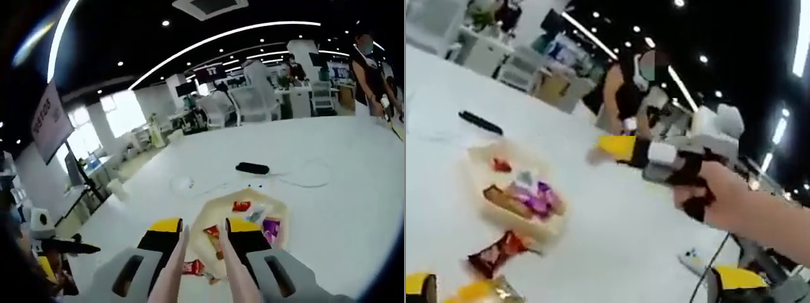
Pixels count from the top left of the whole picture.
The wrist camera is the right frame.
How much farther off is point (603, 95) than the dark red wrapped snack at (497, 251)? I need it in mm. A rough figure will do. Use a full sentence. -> The additional distance from the camera to point (603, 95), beyond the dark red wrapped snack at (497, 251), is 1367 mm.
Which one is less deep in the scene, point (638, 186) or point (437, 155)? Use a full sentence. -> Looking at point (638, 186) and point (437, 155), what sits nearer the lens is point (437, 155).
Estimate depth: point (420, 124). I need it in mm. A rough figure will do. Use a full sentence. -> Measured from the camera, point (420, 124) is 345 mm away.
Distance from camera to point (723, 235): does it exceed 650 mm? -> Yes.
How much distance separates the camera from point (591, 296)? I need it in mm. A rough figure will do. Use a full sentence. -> Seen from the camera, point (591, 296) lies at a depth of 301 mm.
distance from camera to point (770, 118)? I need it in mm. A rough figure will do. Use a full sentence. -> Point (770, 118) lies at roughly 4348 mm from the camera.
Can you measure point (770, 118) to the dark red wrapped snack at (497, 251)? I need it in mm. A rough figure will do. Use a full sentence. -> Taking depth into account, point (770, 118) and the dark red wrapped snack at (497, 251) are 5540 mm apart.
